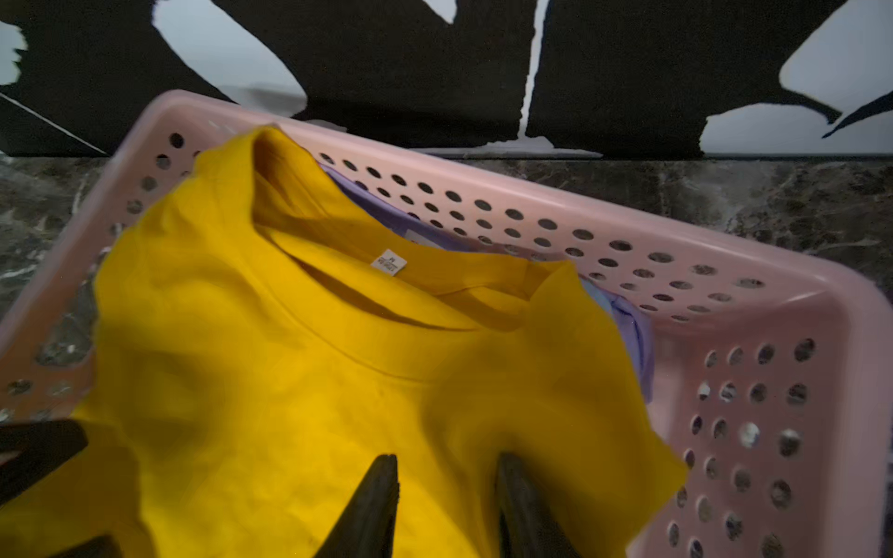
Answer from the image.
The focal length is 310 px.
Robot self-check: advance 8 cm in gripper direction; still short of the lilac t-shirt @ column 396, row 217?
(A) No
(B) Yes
B
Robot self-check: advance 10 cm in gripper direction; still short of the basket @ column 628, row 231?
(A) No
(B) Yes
A
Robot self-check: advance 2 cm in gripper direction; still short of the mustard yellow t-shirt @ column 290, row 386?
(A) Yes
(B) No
A
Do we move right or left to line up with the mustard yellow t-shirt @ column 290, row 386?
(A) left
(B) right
A
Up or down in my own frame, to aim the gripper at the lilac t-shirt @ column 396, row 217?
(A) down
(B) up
B
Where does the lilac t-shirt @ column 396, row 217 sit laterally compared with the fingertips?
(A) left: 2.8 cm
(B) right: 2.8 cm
A
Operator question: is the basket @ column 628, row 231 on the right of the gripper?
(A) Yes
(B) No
A
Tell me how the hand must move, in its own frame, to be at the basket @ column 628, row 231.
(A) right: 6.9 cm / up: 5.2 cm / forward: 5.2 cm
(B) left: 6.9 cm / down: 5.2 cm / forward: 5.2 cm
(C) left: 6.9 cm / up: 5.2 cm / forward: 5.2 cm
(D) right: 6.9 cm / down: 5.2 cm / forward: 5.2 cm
A
